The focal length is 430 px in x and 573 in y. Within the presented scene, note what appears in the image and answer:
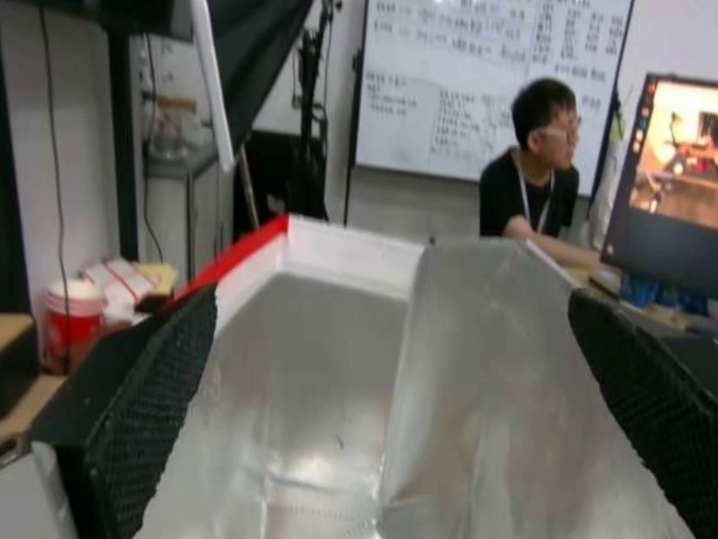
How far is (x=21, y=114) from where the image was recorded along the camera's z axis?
786 millimetres

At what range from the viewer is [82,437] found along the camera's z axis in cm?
6.8

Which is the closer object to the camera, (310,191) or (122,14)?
(122,14)

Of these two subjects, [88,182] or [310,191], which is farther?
[310,191]

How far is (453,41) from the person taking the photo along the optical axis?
231.2 centimetres

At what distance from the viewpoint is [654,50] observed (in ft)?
8.299

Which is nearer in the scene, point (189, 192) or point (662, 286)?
point (662, 286)

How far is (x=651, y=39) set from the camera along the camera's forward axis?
8.255ft

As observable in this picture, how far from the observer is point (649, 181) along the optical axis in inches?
42.38

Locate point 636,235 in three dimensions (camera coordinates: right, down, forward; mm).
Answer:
(718, -66, 1093)

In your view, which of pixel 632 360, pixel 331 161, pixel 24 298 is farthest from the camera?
pixel 331 161

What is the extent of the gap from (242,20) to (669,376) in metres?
1.140

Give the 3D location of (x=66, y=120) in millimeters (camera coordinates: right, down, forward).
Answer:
(-658, -251, 935)

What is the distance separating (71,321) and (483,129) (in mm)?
2158

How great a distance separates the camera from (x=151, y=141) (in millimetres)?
1610

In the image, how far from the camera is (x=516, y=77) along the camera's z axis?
7.908ft

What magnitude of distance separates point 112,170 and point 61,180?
256 millimetres

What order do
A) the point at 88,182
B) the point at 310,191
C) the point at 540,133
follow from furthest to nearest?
1. the point at 310,191
2. the point at 540,133
3. the point at 88,182

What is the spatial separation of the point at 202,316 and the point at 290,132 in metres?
2.539

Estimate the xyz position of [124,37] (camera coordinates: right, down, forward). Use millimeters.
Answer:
(-620, -461, 1107)

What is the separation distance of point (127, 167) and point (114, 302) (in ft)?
1.022

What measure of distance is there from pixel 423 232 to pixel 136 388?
9.191 feet

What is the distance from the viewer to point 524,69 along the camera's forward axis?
2405 mm
